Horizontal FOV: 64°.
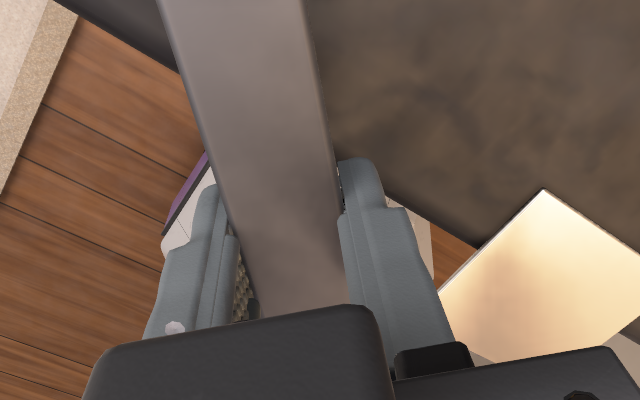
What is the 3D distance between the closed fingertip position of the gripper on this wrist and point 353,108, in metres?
0.055

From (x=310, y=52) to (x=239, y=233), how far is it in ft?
0.165

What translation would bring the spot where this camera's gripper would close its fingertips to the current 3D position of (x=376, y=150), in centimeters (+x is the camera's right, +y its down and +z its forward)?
(3.0, -2.2, 4.5)

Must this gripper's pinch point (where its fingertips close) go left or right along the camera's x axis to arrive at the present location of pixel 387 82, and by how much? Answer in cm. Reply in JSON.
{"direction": "right", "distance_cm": 3.3}

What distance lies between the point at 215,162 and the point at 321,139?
0.085ft

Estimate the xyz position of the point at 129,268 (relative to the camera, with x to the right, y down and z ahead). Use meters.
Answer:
(-0.445, 0.160, 1.200)

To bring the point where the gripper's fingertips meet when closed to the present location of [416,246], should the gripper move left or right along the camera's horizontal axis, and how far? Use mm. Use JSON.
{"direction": "right", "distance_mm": 29}

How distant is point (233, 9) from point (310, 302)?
0.082 metres

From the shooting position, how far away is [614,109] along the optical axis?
7.90 inches

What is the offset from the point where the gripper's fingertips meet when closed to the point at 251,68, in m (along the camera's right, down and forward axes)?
(-0.007, -0.031, -0.047)

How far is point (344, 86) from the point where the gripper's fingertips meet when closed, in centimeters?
5.7

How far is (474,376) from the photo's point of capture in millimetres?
70

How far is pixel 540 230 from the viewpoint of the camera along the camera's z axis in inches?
8.89

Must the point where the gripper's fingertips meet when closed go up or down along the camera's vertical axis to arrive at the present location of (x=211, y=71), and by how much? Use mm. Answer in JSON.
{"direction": "up", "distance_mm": 30}

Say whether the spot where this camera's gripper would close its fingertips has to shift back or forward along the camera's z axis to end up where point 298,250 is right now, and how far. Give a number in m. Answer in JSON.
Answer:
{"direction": "back", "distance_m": 0.021}

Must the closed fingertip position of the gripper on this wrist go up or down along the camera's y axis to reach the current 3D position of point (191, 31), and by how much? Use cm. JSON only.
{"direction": "up", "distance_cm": 3.7}

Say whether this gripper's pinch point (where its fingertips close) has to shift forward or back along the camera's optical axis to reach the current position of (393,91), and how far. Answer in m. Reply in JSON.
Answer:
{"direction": "forward", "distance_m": 0.033}

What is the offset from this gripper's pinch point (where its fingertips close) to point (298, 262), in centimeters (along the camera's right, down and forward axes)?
(0.2, 1.4, -1.9)

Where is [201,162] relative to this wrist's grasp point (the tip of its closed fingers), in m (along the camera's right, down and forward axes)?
(-0.212, -0.072, 0.795)

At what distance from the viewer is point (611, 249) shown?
234 mm
